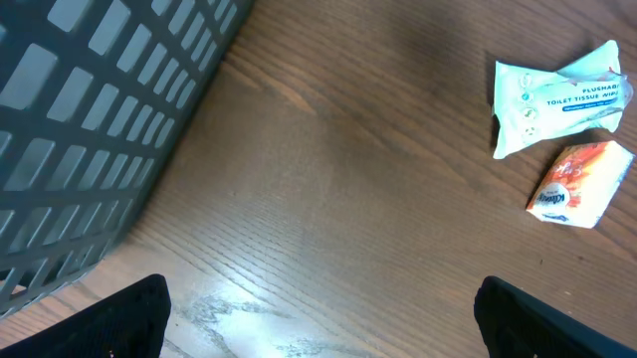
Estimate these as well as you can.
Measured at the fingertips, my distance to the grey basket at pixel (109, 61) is 15.7 centimetres.
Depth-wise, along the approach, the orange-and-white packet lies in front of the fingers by 17.0 centimetres.
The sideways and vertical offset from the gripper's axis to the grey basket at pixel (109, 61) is 10.7 centimetres to the left and 5.5 centimetres up.
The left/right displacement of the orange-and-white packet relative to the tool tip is 22.2 centimetres to the right.
